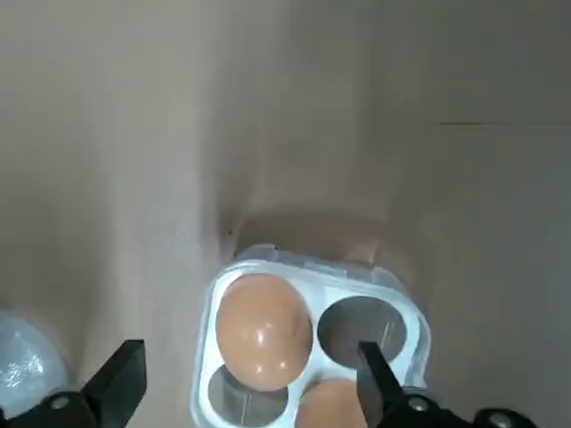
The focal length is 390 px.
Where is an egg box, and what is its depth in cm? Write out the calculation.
Location: (356, 293)
Opposite edges: (198, 341), (423, 374)
Size in the image = √((423 − 198)² + (374 − 341)²) = 227 px
Real size ≈ 10.4 cm
Distance = focal length × real size ÷ size in the image = 390 × 10.4 ÷ 227 = 17.9 cm
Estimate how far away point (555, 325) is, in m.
0.200
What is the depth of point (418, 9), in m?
0.175
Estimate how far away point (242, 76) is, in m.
0.190
